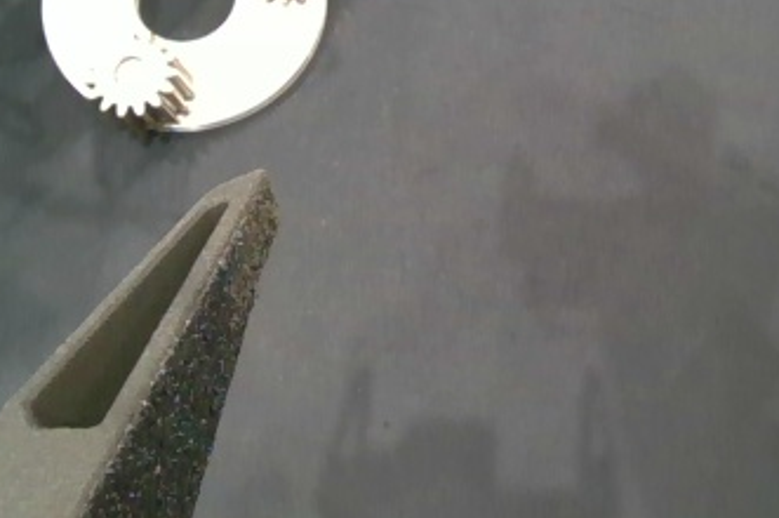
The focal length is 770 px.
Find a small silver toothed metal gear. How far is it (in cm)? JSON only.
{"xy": [142, 90], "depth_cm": 36.3}
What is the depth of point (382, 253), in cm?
36.3
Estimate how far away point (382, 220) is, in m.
0.367
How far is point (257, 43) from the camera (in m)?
0.375
